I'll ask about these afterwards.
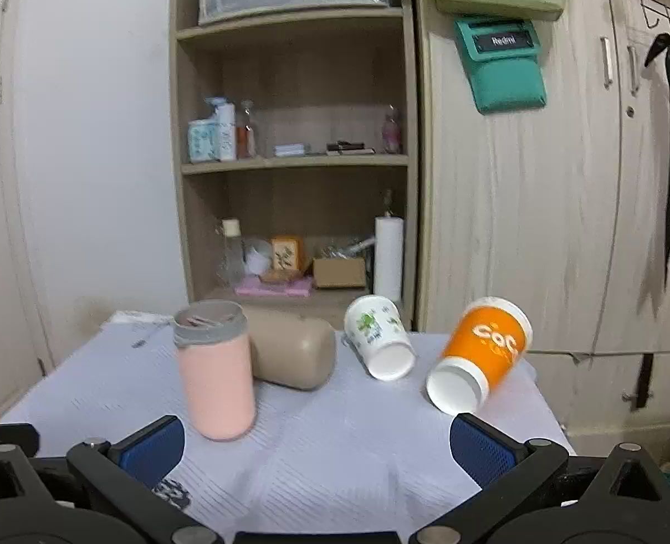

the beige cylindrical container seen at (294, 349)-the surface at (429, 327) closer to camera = beige cylindrical container seen at (294, 349)
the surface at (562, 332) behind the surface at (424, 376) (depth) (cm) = 30.6
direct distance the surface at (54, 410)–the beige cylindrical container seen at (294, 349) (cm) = 27.3
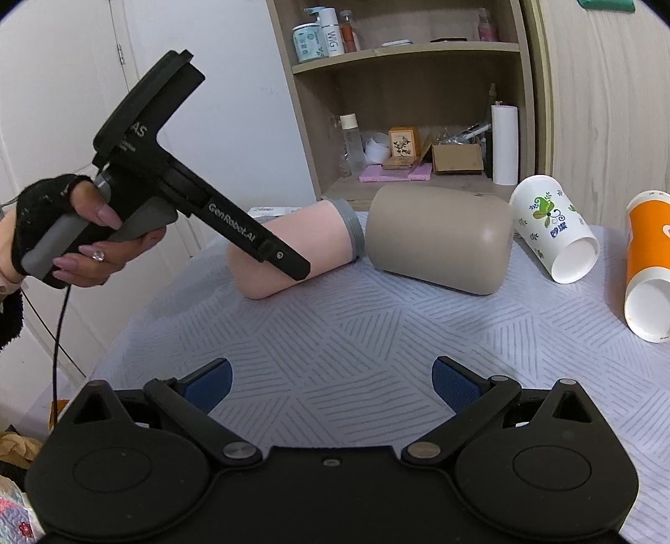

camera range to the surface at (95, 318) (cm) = 97.3
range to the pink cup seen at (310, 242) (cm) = 26.2
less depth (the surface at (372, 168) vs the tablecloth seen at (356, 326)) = tablecloth seen at (356, 326)
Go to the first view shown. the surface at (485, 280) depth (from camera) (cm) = 74.6
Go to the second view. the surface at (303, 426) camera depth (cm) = 17.1
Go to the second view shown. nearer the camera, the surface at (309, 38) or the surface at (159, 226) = surface at (159, 226)
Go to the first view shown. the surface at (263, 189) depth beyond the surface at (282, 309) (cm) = 21.3
